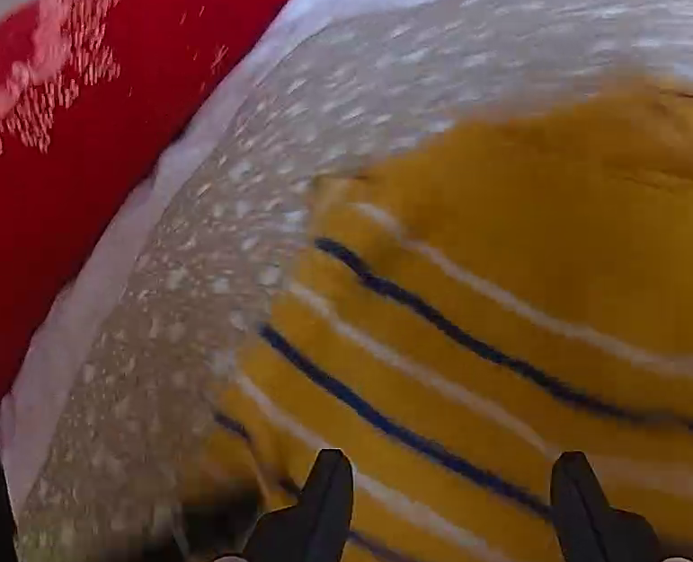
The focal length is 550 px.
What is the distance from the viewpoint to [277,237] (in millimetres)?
402

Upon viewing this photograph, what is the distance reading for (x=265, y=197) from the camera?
44.4cm

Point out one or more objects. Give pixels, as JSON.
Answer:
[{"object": "red pillow", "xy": [9, 205]}]

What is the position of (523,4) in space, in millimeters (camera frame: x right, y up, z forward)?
(146, 251, 430)

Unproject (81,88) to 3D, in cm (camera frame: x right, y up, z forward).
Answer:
(-27.4, 19.3, 48.7)

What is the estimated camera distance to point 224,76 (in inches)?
22.08

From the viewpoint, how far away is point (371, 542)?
0.232 meters

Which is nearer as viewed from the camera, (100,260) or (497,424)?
(497,424)

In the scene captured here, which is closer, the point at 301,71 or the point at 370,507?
the point at 370,507

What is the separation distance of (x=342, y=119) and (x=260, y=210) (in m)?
0.104

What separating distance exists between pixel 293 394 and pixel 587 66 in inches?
11.57

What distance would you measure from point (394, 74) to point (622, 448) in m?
0.370

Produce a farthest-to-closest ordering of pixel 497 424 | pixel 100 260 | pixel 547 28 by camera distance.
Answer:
pixel 100 260
pixel 547 28
pixel 497 424

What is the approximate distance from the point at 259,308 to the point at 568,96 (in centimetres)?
25.0

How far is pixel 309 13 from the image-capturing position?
597mm

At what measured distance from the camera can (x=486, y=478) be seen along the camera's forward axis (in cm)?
22.0

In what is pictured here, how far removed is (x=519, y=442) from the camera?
0.220m

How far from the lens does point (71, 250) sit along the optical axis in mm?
525
